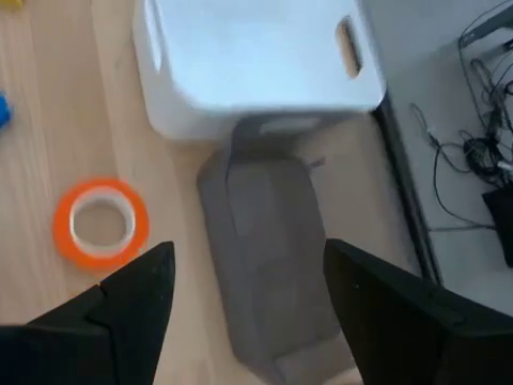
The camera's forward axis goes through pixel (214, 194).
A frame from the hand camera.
(1) How would the fingertips need to move, in mm along the camera axes x right, y up, z backward, to reach the orange tape roll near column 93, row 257? Give x, y, z.
Solution: (-89, -22, -114)
